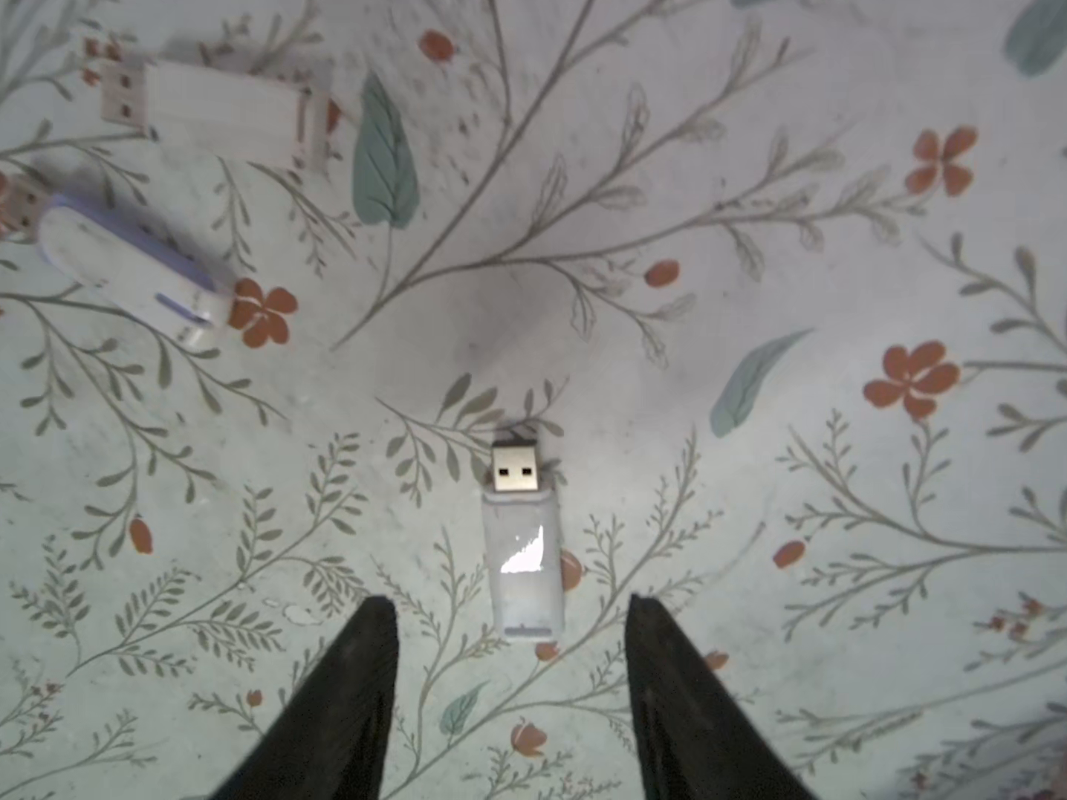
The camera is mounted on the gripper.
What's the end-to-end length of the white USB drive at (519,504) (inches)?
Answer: 2.1 in
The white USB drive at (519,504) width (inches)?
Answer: 0.8 in
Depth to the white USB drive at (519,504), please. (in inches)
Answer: 5.3 in
